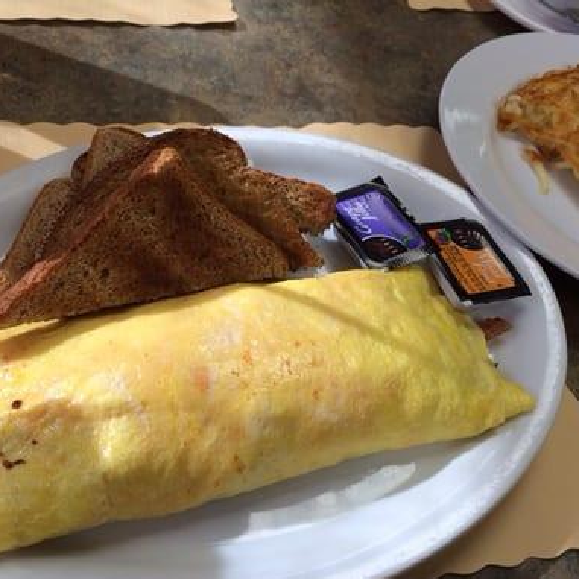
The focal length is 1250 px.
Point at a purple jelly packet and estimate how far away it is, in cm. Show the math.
Pixel: (379, 227)
Endpoints: (341, 192), (415, 262)
Span in the image = √((415 - 341)² + (262 - 192)²) = 102 px
Physical span ≈ 4.4 cm
Distance from the camera = focal length × physical span / span in the image = 1250 × 4.4 / 102 = 53.9 cm
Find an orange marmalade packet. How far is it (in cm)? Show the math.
Pixel: (473, 262)
Endpoints: (420, 224), (518, 297)
Span in the image = √((518 - 420)² + (297 - 224)²) = 122 px
Physical span ≈ 5.3 cm
Distance from the camera = focal length × physical span / span in the image = 1250 × 5.3 / 122 = 54.3 cm
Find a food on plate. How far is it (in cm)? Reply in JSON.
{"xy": [205, 397], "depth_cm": 45.5}
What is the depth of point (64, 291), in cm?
47.6
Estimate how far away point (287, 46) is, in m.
0.69
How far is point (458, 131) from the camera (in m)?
0.61
